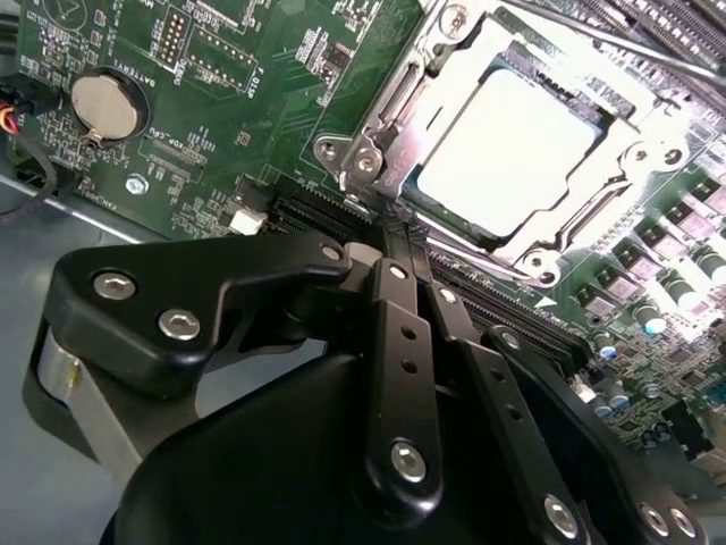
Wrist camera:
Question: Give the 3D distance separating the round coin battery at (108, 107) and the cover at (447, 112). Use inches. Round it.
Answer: Around 4 inches, point to point.

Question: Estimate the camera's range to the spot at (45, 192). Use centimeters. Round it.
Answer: Somewhere near 14 centimeters.

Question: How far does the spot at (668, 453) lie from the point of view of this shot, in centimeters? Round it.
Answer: The depth is 21 centimeters.

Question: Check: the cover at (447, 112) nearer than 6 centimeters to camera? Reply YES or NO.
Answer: NO

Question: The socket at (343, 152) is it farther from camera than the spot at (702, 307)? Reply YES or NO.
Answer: NO

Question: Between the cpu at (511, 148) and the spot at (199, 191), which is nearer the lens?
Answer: The cpu at (511, 148), I think.

